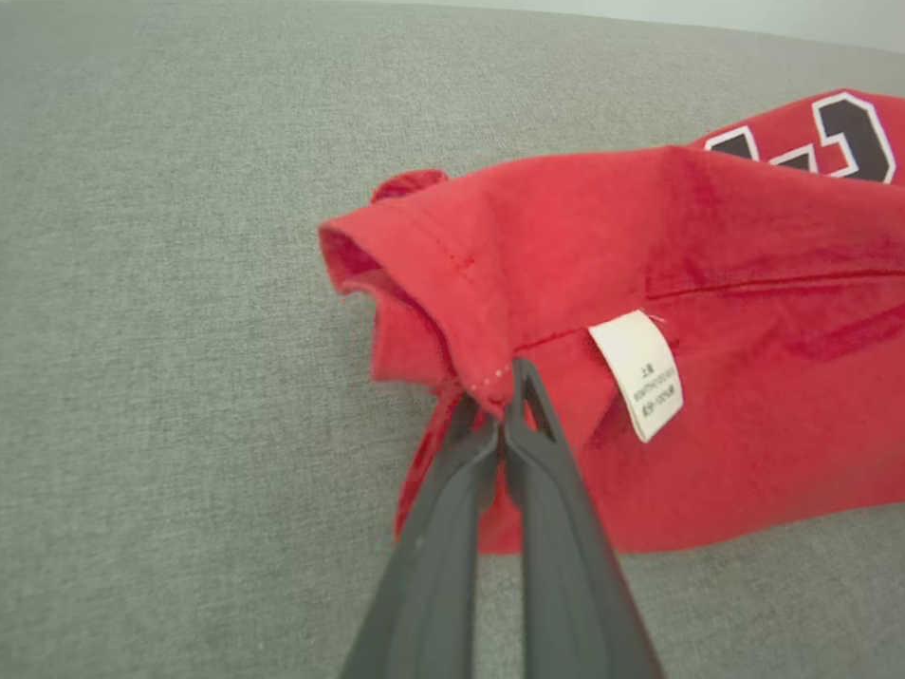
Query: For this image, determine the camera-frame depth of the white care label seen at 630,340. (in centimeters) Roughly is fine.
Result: 12 centimeters
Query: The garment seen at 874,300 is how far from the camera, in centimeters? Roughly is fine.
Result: 14 centimeters
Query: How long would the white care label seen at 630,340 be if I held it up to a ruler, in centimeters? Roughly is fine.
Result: 3 centimeters
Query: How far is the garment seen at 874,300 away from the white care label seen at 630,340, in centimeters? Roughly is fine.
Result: 9 centimeters
